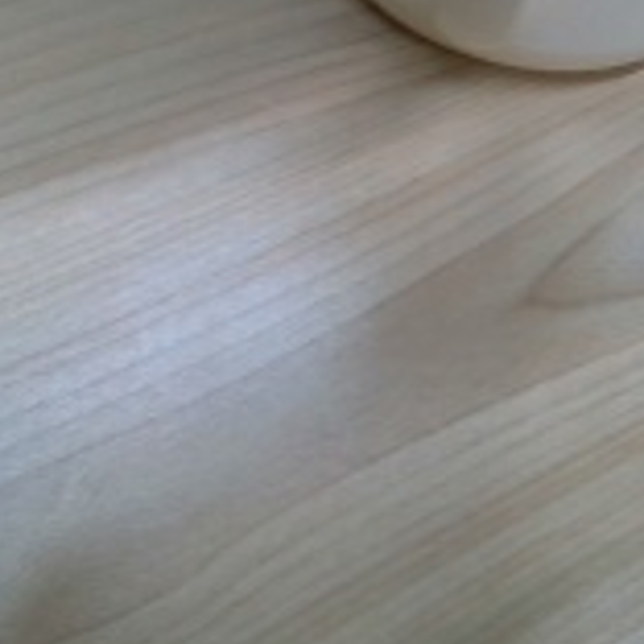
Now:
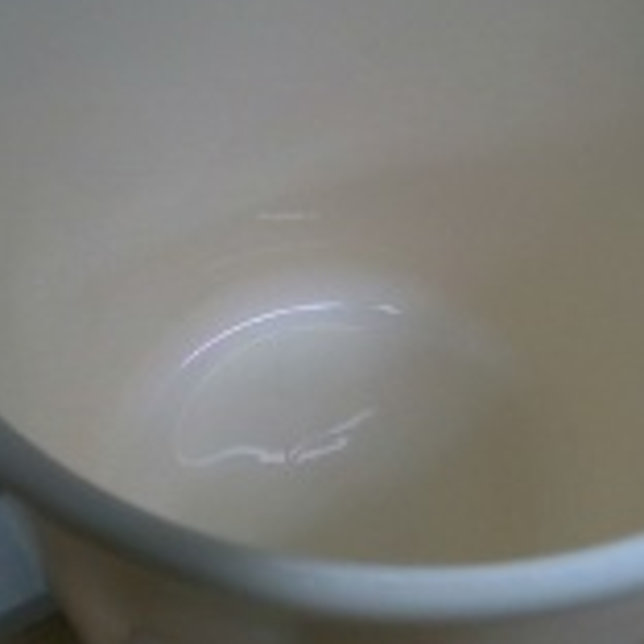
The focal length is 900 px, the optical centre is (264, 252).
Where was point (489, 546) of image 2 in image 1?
out of view
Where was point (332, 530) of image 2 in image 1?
out of view
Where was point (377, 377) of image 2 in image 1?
out of view
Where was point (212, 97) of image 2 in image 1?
out of view
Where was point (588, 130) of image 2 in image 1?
out of view
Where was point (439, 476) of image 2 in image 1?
out of view
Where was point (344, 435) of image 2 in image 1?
out of view
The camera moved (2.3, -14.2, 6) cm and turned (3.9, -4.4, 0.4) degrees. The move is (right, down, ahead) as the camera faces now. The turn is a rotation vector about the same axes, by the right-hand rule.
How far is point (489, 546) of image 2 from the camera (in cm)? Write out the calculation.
In image 1: out of view, so can't triangulate
Estimated depth ≈ 11.3 cm
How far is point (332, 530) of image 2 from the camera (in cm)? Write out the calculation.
In image 1: out of view, so can't triangulate
Estimated depth ≈ 11.6 cm
